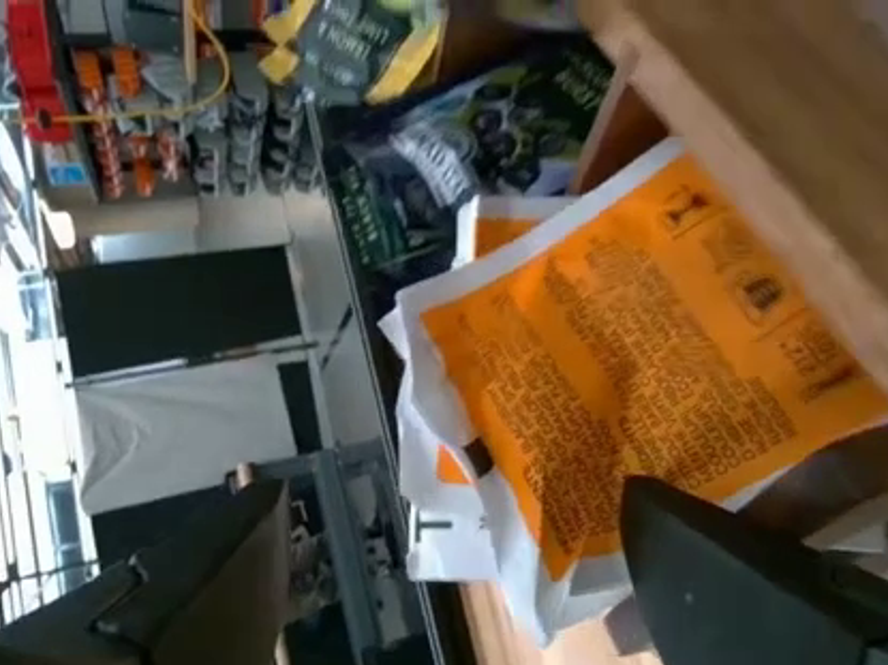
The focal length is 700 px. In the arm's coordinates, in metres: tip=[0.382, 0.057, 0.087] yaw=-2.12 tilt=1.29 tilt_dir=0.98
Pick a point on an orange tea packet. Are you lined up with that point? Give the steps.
Orange tea packet: at (649, 351)
Going straight down, the gripper lands at: (552, 499)
Gap right in the picture ≈ -0.004 m
Gap up in the picture ≈ 0.022 m
Picture right, in the arm's axes = (cos(yaw), sin(yaw)) = (cos(-2.12), sin(-2.12)) = (-0.522, -0.853)
Picture up, in the arm's axes = (-sin(yaw), cos(yaw)) = (0.853, -0.522)
Move = gap right · picture right + gap up · picture up = -0.004 · (-0.522, -0.853) + 0.022 · (0.853, -0.522) = (0.021, -0.008) m
New position = tip + move = (0.382, 0.057) + (0.021, -0.008) = (0.403, 0.049) m
Distance to move = √(0.021² + (-0.008)²) = 0.022 m
Lined up (within 0.02 m)? 0.022 ≥ 0.02, so no
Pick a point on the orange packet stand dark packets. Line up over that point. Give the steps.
Orange packet stand dark packets: at (456, 140)
Going straight down, the gripper lands at: (552, 499)
Gap right in the picture ≈ -0.082 m
Gap up in the picture ≈ 0.059 m
Picture right, in the arm's axes = (cos(yaw), sin(yaw)) = (cos(-2.12), sin(-2.12)) = (-0.522, -0.853)
Picture up, in the arm's axes = (-sin(yaw), cos(yaw)) = (0.853, -0.522)
Move = gap right · picture right + gap up · picture up = -0.082 · (-0.522, -0.853) + 0.059 · (0.853, -0.522) = (0.093, 0.039) m
New position = tip + move = (0.382, 0.057) + (0.093, 0.039) = (0.475, 0.096) m
Distance to move = √(0.093² + 0.039²) = 0.101 m
Lined up already (within 0.02 m)? 0.101 ≥ 0.02, so no
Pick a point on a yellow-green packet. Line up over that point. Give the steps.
Yellow-green packet: at (349, 43)
Going straight down, the gripper lands at: (552, 499)
Gap right in the picture ≈ -0.129 m
Gap up in the picture ≈ 0.088 m
Picture right, in the arm's axes = (cos(yaw), sin(yaw)) = (cos(-2.12), sin(-2.12)) = (-0.522, -0.853)
Picture up, in the arm's axes = (-sin(yaw), cos(yaw)) = (0.853, -0.522)
Move = gap right · picture right + gap up · picture up = -0.129 · (-0.522, -0.853) + 0.088 · (0.853, -0.522) = (0.142, 0.064) m
New position = tip + move = (0.382, 0.057) + (0.142, 0.064) = (0.524, 0.121) m
Distance to move = √(0.142² + 0.064²) = 0.156 m
Lined up already (within 0.02 m)? 0.156 ≥ 0.02, so no
